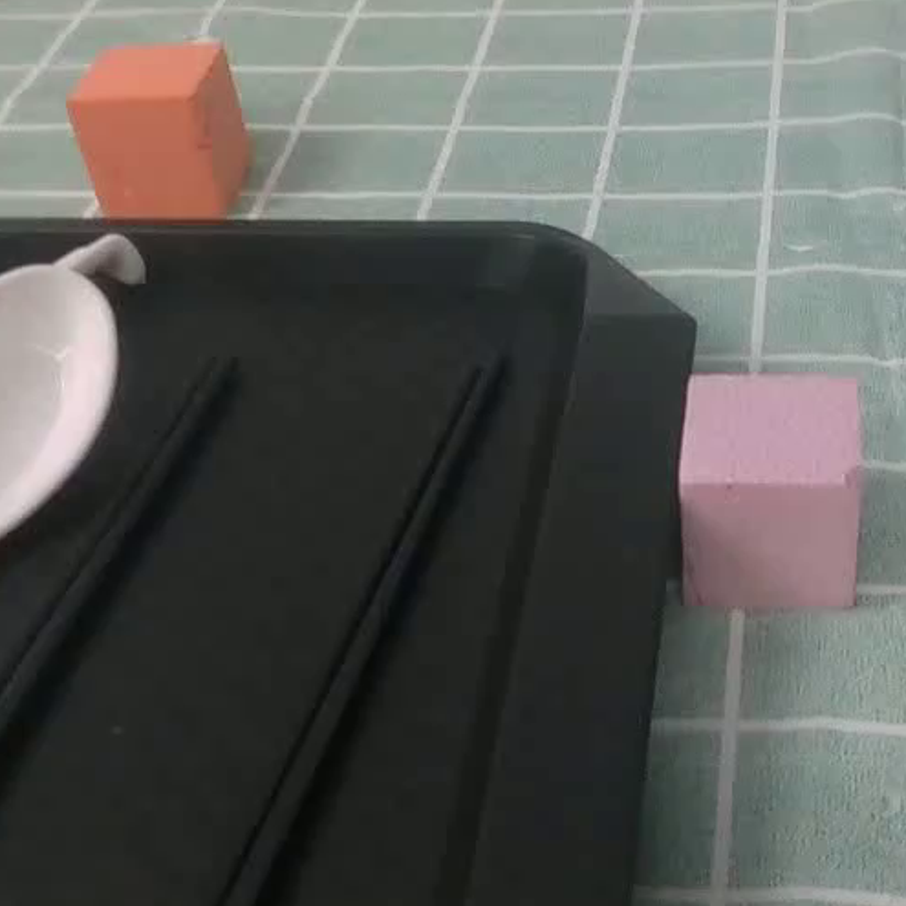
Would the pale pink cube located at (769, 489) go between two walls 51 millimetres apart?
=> yes
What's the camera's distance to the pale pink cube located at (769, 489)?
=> 0.312 metres, roughly.
